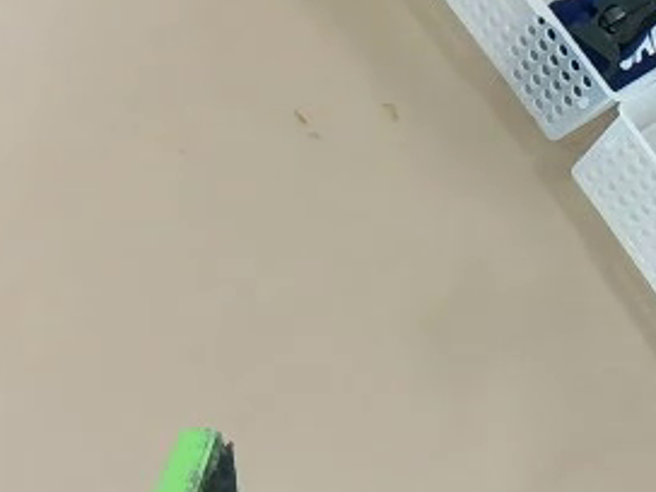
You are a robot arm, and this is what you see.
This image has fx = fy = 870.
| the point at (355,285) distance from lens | 46 cm. |
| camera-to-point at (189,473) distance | 12 cm. |
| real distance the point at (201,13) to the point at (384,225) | 16 cm. |
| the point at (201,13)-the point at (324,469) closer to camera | The point at (324,469). |
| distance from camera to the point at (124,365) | 40 cm. |
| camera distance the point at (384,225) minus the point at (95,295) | 7 cm. |
